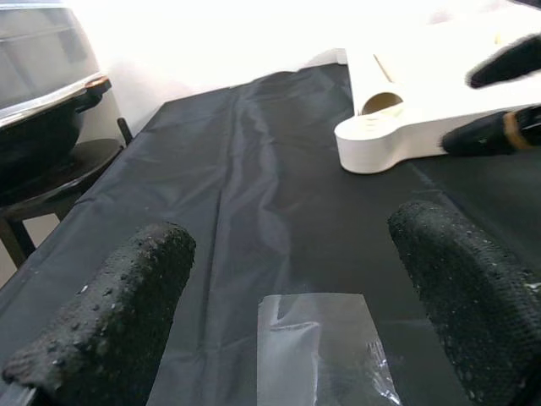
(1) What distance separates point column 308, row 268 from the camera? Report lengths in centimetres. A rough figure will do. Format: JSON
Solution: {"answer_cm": 21}
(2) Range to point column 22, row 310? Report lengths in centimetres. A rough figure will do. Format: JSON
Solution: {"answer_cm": 24}
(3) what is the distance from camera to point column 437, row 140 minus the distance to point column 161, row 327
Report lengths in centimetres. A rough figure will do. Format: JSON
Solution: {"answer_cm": 19}
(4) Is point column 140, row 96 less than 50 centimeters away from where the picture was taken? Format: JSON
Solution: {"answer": false}
